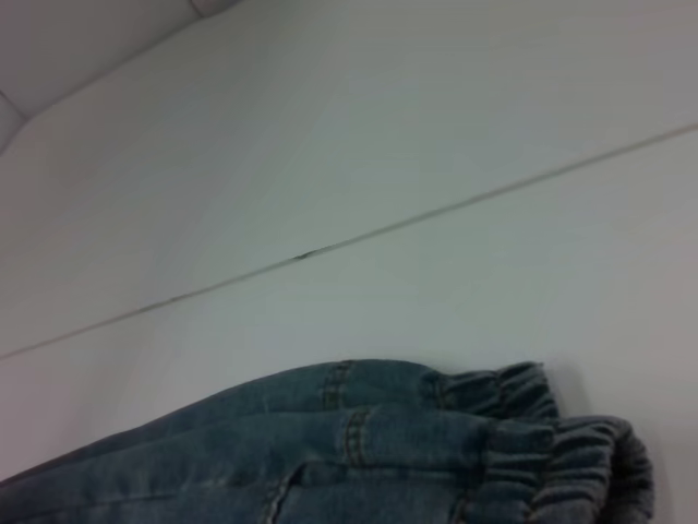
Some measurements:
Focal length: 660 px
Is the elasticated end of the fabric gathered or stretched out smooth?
Gathered
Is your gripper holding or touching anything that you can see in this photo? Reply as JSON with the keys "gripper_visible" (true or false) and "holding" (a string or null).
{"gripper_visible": false, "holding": null}
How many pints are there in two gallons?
16 pints
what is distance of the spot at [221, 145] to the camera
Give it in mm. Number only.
612
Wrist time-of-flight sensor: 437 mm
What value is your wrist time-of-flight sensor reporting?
The wrist time-of-flight sensor is reporting 437 mm.
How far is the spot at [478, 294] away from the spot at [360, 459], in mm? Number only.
106
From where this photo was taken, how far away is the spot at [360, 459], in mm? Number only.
253
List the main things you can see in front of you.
Denim garment, pale tiled surface
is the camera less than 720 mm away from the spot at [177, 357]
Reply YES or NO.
YES
